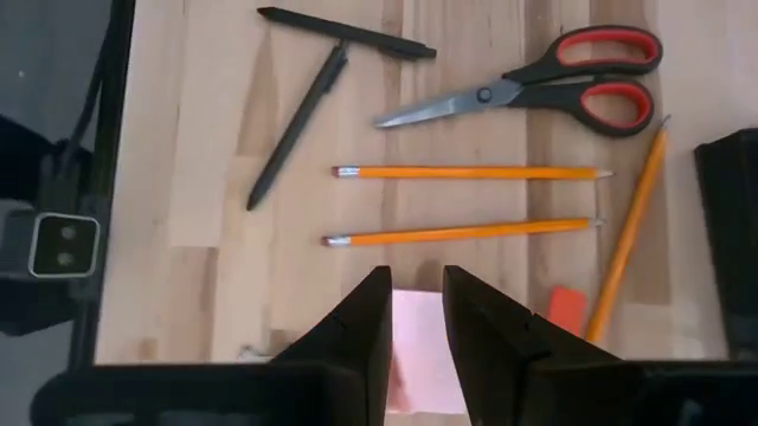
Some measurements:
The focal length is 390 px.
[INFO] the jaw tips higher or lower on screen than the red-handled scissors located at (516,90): lower
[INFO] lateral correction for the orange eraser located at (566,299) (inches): 4.1 right
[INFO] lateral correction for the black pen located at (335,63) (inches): 1.9 left
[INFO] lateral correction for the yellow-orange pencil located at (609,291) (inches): 5.1 right
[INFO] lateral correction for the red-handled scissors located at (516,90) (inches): 3.1 right
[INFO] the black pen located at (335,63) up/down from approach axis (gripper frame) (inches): 2.3 up
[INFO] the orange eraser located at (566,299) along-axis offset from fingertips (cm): 11.3
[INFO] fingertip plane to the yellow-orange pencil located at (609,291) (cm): 11.2
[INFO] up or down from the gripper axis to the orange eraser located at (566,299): down
